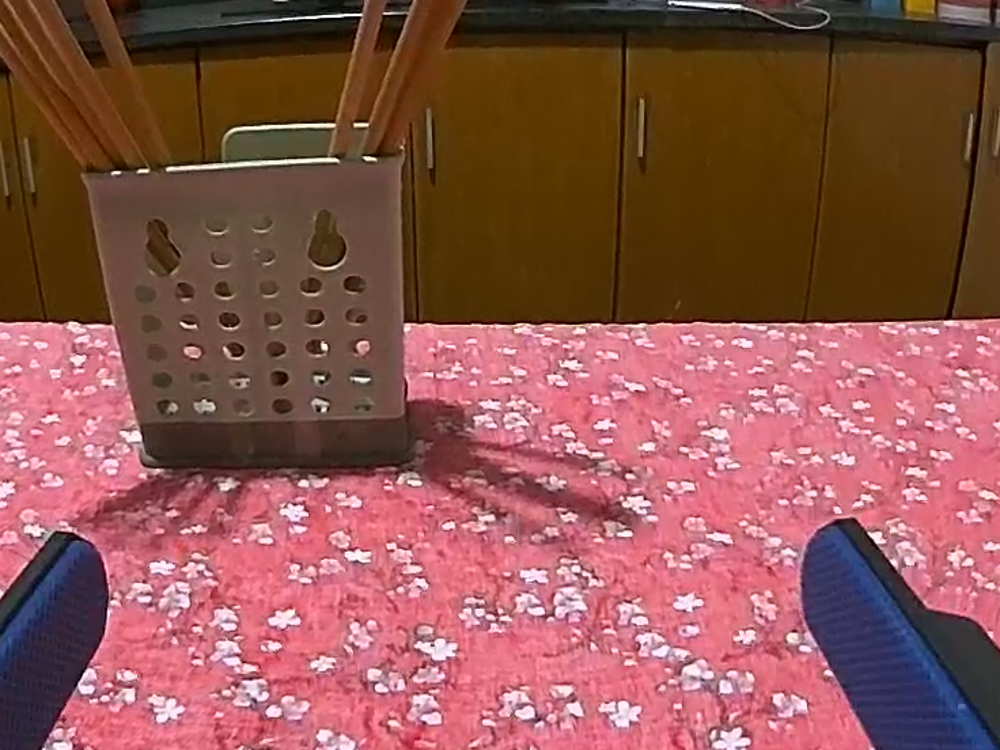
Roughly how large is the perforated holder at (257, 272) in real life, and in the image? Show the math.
True size ~ 15.3 cm
Edge pixels: (243, 130), (251, 465)
Apparent size = sqrt((251 - 243)**2 + (465 - 130)**2) = 335 px
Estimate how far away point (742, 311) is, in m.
1.62
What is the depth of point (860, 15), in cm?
145.2
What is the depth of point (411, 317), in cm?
158.4
